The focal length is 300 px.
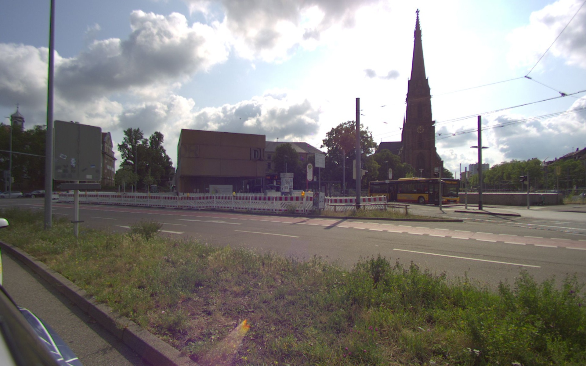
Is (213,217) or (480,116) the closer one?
(213,217)

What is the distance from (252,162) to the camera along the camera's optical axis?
34114mm

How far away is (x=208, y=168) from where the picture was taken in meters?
32.3

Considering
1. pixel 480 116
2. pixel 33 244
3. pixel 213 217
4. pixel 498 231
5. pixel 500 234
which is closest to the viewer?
pixel 33 244

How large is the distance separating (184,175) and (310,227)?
22641mm

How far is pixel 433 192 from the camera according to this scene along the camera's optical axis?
101 feet

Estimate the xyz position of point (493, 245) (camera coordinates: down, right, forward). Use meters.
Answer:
(1.69, 5.65, 8.40)

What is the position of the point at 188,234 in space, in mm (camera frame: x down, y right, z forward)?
(1815, -3580, 10868)

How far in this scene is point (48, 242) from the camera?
7.62m

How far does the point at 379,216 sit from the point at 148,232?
39.1ft

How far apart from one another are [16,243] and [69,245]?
4.62ft

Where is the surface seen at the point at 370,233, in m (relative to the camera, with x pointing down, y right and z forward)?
(1.75, 2.87, 10.59)

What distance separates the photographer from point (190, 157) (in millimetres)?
31624

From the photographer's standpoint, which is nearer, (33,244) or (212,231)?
(33,244)

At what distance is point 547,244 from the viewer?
854cm

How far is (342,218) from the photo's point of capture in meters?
15.4

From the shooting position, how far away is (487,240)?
925 cm

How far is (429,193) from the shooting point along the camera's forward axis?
31.3m

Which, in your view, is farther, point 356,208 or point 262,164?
point 262,164

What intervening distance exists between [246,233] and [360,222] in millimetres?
5632

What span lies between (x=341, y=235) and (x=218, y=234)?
427 cm

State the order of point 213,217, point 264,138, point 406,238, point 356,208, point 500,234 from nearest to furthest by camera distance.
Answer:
1. point 406,238
2. point 500,234
3. point 213,217
4. point 356,208
5. point 264,138

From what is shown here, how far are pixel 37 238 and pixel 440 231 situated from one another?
1262 cm
